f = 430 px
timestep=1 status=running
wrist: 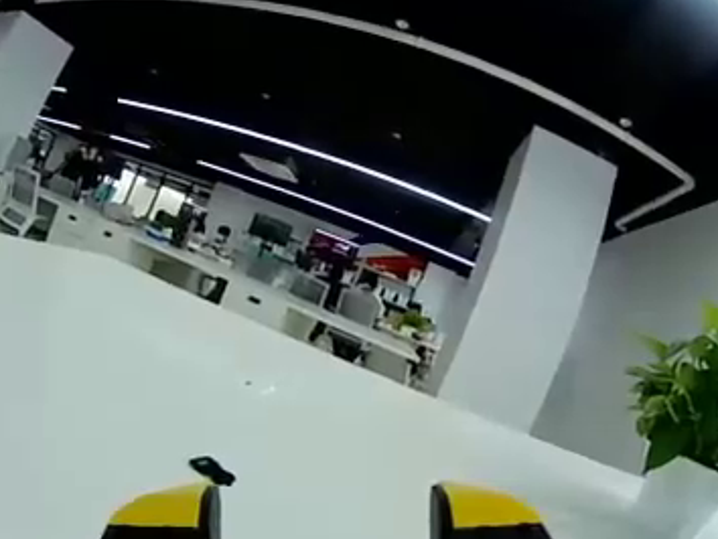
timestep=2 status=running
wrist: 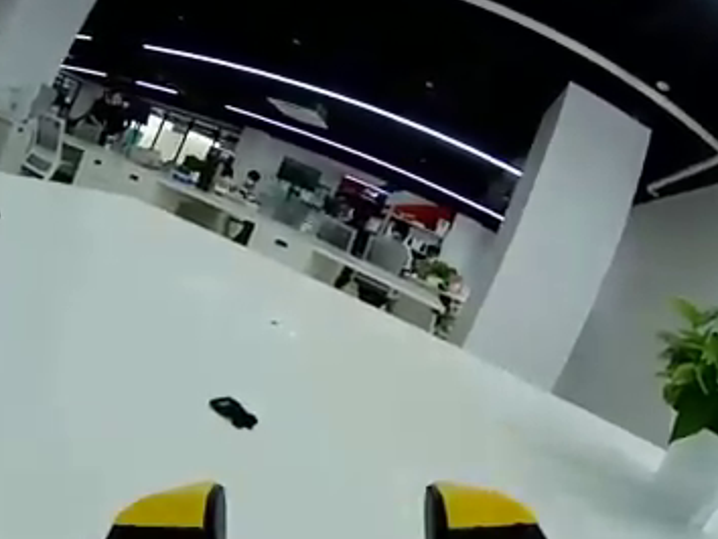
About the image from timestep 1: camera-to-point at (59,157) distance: 4.2m
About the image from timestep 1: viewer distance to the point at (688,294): 2.0m
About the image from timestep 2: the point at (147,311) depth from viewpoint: 0.4m
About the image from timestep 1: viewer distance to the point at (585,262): 2.4m
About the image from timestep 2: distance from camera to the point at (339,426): 0.3m
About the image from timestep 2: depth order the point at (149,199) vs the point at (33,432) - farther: the point at (149,199)
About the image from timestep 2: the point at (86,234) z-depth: 0.5m
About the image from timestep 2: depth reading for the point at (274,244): 2.4m
